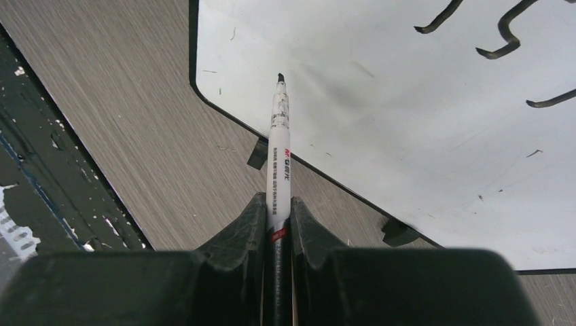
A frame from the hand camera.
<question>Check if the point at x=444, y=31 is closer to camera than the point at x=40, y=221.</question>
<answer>yes</answer>
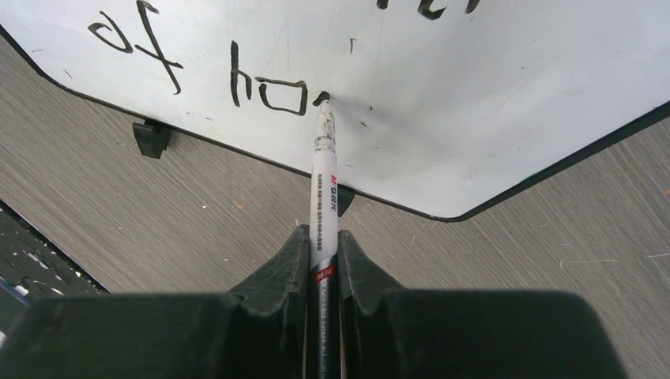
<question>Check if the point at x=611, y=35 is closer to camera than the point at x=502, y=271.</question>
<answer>yes</answer>
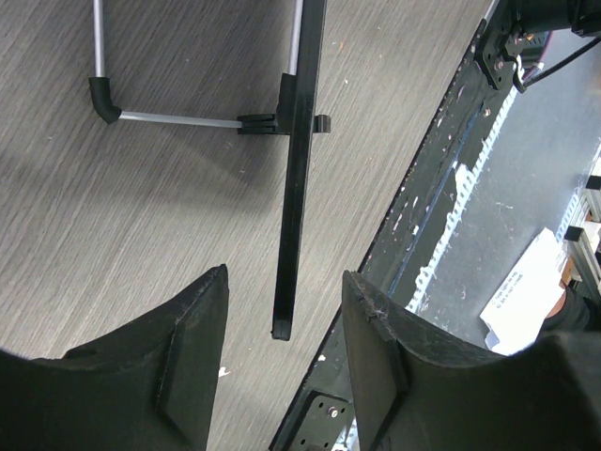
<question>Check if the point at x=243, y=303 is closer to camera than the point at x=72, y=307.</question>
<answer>no</answer>
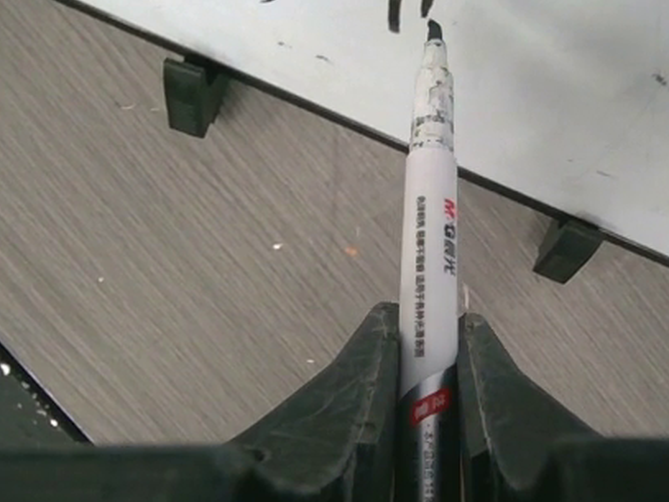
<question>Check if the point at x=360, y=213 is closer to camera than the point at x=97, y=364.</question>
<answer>yes</answer>
